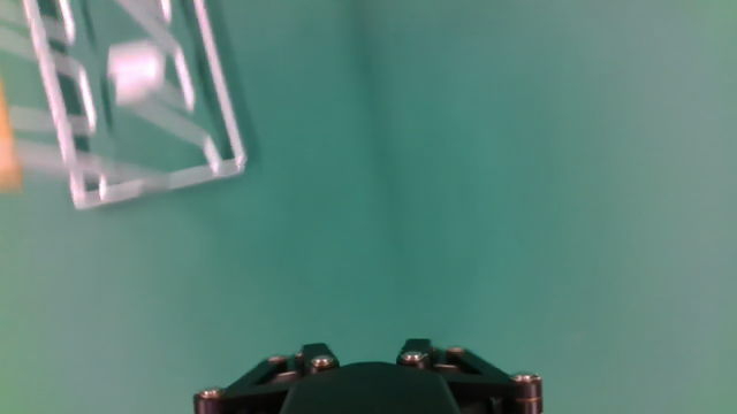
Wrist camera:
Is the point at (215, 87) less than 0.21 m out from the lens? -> No
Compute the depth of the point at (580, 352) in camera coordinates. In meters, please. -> 0.408 m
